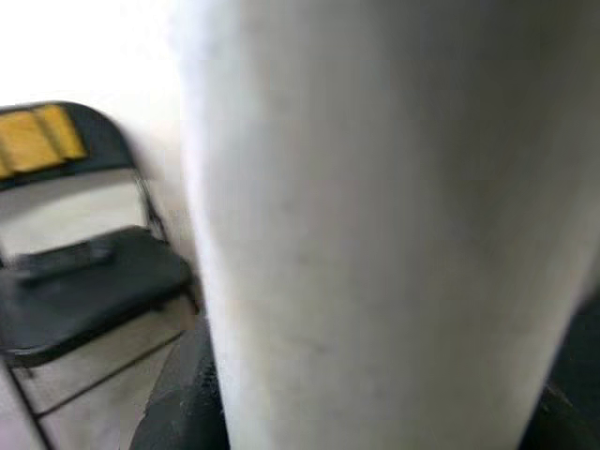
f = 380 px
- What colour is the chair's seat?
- Black
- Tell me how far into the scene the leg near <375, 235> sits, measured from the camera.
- 2.3 inches.
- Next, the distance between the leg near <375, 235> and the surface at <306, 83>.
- 2.0 inches.
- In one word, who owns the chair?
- Unknown
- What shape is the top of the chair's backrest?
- Curved, with rounded corners
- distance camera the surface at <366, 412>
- 2.4 inches.
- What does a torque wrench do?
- It tightens a bolt or nut to a chosen torque.
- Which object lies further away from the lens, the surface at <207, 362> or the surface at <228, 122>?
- The surface at <228, 122>.
